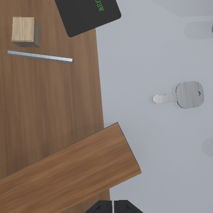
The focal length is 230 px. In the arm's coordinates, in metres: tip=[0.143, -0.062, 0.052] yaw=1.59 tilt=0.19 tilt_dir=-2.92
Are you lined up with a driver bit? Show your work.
Driver bit: at (40, 56)
Where the gripper would land: (115, 171)
Error right in the image ≈ -0.068 m
Error up in the image ≈ 0.101 m
Image right, in the arm's axes = (cos(yaw), sin(yaw)) = (cos(1.59), sin(1.59)) = (-0.019, 1.000)
Image up, in the arm's axes = (-sin(yaw), cos(yaw)) = (-1.000, -0.019)
Move = error right × image right + error up × image up = -0.068 × (-0.019, 1.000) + 0.101 × (-1.000, -0.019) = (-0.100, -0.070) m
Target = tip + move = (0.143, -0.062) + (-0.100, -0.070) = (0.043, -0.132) m
Distance to move = √((-0.100)² + (-0.070)²) = 0.122 m
Lined up (within 0.02 m)? 0.122 ≥ 0.02, so no
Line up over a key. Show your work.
Key: at (184, 95)
Where the gripper would land: (115, 171)
Error right in the image ≈ 0.063 m
Error up in the image ≈ 0.063 m
Image right, in the arm's axes = (cos(yaw), sin(yaw)) = (cos(1.59), sin(1.59)) = (-0.019, 1.000)
Image up, in the arm's axes = (-sin(yaw), cos(yaw)) = (-1.000, -0.019)
Move = error right × image right + error up × image up = 0.063 × (-0.019, 1.000) + 0.063 × (-1.000, -0.019) = (-0.064, 0.062) m
Target = tip + move = (0.143, -0.062) + (-0.064, 0.062) = (0.079, 0.000) m
Distance to move = √((-0.064)² + 0.062²) = 0.089 m
Lined up before moving (within 0.02 m)? 0.089 ≥ 0.02, so no
